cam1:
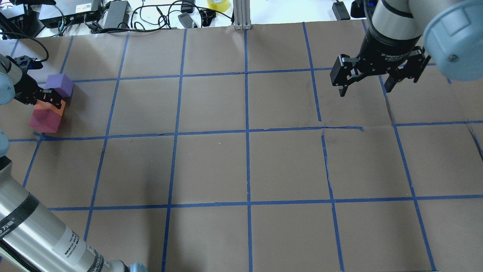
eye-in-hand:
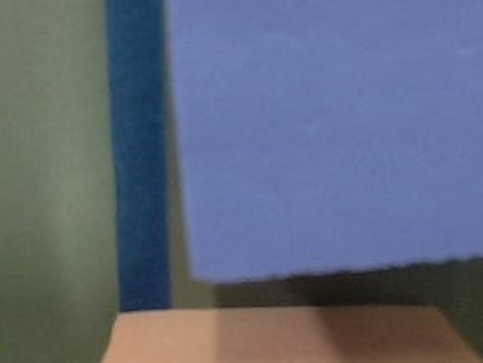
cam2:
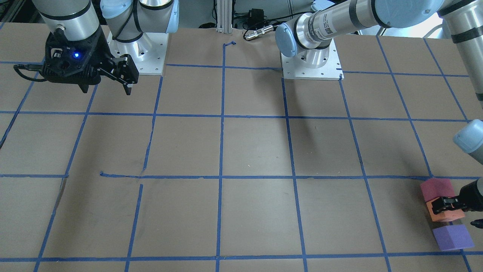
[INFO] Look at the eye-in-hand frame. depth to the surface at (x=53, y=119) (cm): 15.9
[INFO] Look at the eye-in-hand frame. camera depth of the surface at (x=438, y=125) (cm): 9.5
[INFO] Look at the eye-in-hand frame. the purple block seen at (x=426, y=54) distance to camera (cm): 9.4
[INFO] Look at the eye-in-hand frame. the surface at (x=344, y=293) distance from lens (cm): 16.3
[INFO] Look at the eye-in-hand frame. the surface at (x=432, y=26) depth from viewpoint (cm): 9.4
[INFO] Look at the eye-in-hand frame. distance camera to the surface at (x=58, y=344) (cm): 16.3
